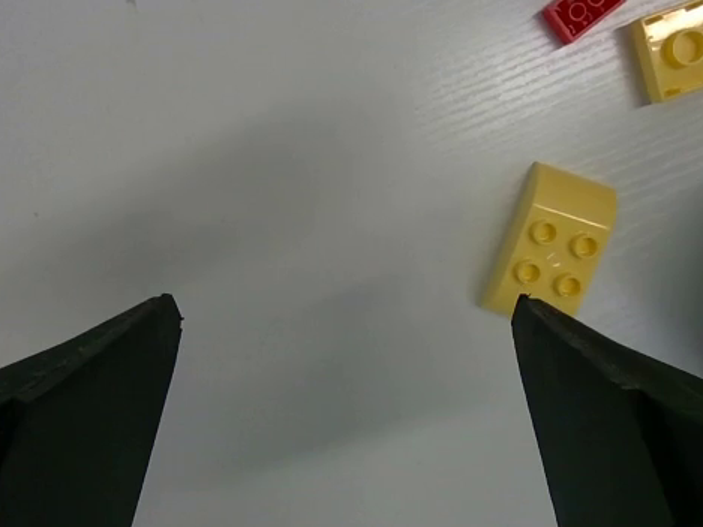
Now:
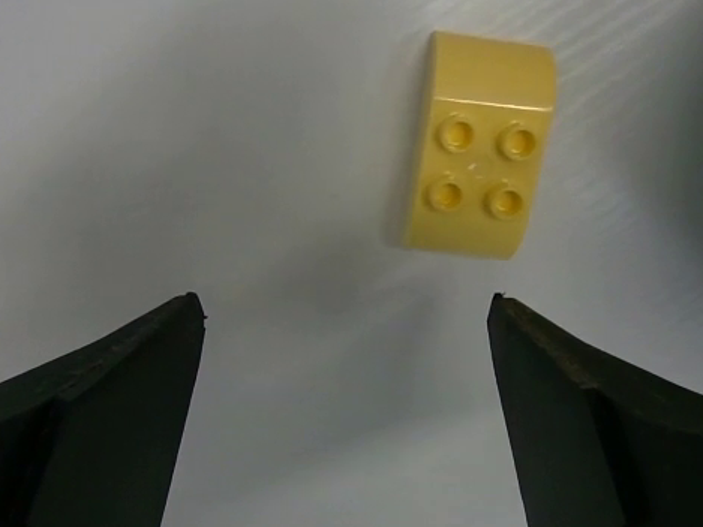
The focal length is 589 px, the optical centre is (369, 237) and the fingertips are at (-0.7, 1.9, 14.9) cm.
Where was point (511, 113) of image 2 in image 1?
[583, 225]
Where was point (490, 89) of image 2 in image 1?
[572, 206]
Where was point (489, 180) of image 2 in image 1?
[560, 268]
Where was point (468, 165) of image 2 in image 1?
[548, 254]
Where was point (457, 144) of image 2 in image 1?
[544, 239]
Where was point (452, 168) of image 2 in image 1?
[537, 254]
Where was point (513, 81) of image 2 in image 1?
[588, 204]
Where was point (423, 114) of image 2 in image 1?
[520, 215]
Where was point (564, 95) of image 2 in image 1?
[618, 222]
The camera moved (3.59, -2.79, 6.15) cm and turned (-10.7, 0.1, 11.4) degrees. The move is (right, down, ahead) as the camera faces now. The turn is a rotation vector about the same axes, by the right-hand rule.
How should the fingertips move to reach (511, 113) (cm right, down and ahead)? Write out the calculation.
In image 1: (583, 225)
Lens distortion: small
Without the rotation = (583, 225) rotated by (10.7, -0.1, -11.4) degrees = (570, 70)
Disparity in x = 570 − 511 = 59 px
Pixels from centre = 570 − 369 = 201 px
Depth = (focal length × move right − pixels from centre × move ahead) ÷ disparity = (589 × 3.59 − 201 × 6.15) ÷ 59 = (2114.51 − 1236.15) ÷ 59 = 878.36 ÷ 59 = 14.9 cm
Right of the camera = (x − centre x) × depth ÷ focal length = (511 − 369) × 14.9 ÷ 589 = 3.6 cm
Down from the camera = (y − centre y) × depth ÷ focal length = (113 − 237) × 14.9 ÷ 589 = -3.1 cm
Offset = (right, down, depth) − fingertips = (3.6, -3.1, 14.9) − (-0.7, 1.9, 14.9) = (4.3, -5.0, 0.0) cm
Between the fingers? no
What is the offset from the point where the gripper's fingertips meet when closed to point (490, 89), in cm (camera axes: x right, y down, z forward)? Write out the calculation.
In image 1: (572, 206)
Lens distortion: small
Without the rotation = (572, 206) rotated by (10.7, -0.1, -11.4) degrees = (556, 53)
Disparity in x = 556 − 490 = 66 px
Pixels from centre = 556 − 369 = 187 px
Depth = (focal length × move right − pixels from centre × move ahead) ÷ disparity = (589 × 3.59 − 187 × 6.15) ÷ 66 = (2114.51 − 1150.05) ÷ 66 = 964.46 ÷ 66 = 14.6 cm
Right of the camera = (x − centre x) × depth ÷ focal length = (490 − 369) × 14.6 ÷ 589 = 3.0 cm
Down from the camera = (y − centre y) × depth ÷ focal length = (89 − 237) × 14.6 ÷ 589 = -3.7 cm
Offset = (right, down, depth) − fingertips = (3.0, -3.7, 14.6) − (-0.7, 1.9, 14.9) = (3.7, -5.6, -0.3) cm
Between the fingers? no
